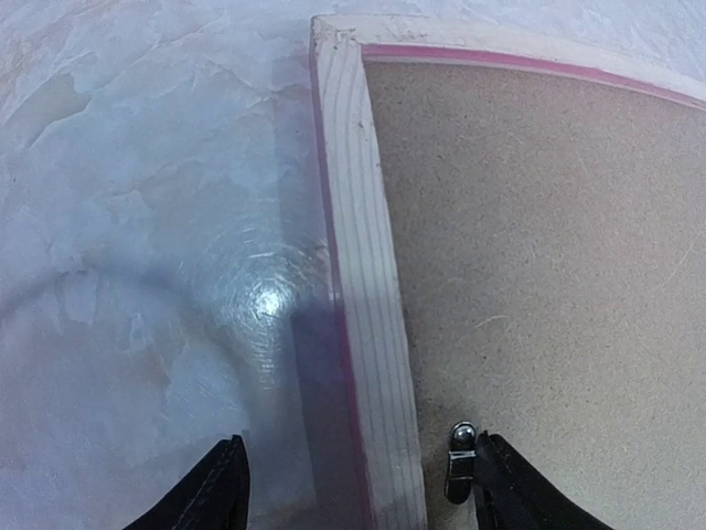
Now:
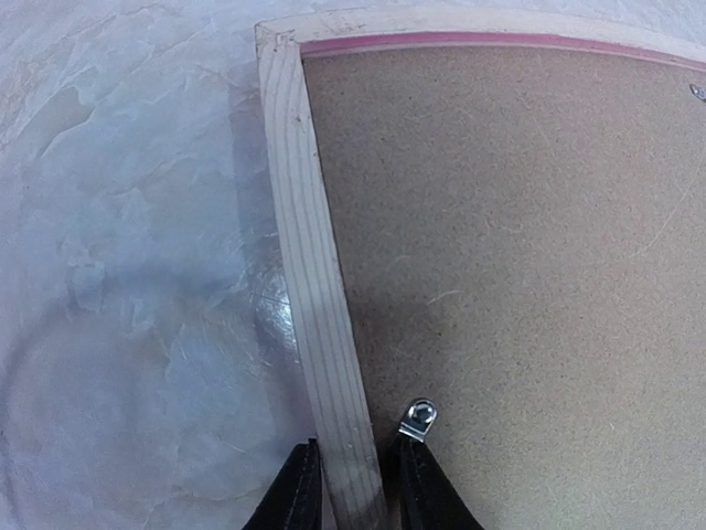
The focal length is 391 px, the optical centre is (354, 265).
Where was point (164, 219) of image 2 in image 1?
[167, 227]
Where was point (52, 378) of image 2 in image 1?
[38, 392]
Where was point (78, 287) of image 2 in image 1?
[69, 296]
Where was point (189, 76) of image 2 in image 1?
[198, 71]
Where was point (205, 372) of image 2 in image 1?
[210, 395]
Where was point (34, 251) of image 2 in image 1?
[20, 252]
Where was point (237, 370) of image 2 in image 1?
[245, 394]
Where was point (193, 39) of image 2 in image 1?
[204, 31]
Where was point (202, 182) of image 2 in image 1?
[210, 189]
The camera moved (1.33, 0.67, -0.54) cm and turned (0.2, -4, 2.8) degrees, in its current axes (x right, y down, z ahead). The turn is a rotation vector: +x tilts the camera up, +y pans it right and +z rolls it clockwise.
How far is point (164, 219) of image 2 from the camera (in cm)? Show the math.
Match in image 1: (167, 227)
Lens distortion: too large to triangulate
Depth by eye ≈ 11.8 cm
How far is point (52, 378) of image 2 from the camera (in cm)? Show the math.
Match in image 1: (38, 392)
Lens distortion: too large to triangulate
Depth by eye ≈ 10.5 cm
